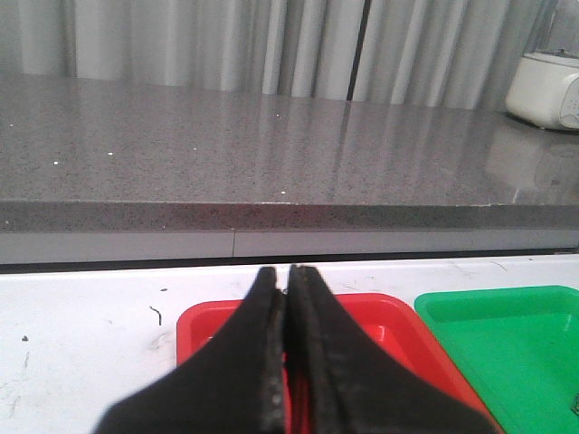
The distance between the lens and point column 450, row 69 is 1.3 m.
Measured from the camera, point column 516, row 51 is 1.3 m away.
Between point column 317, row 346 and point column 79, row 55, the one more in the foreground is point column 317, row 346.
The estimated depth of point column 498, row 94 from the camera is 1.4 m.
